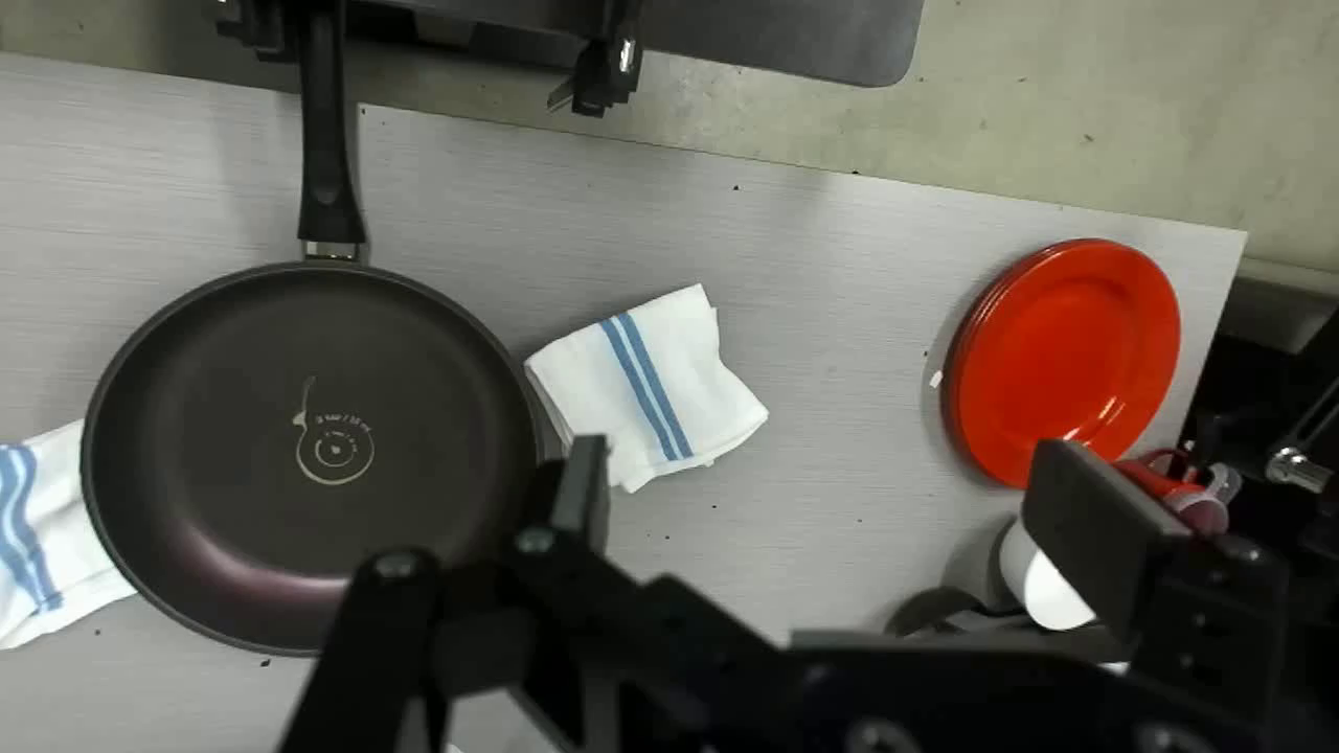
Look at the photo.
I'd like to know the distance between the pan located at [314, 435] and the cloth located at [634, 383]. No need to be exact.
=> 0.26 m.
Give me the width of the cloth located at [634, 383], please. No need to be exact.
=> 0.15 m.
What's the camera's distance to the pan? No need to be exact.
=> 0.61 m.
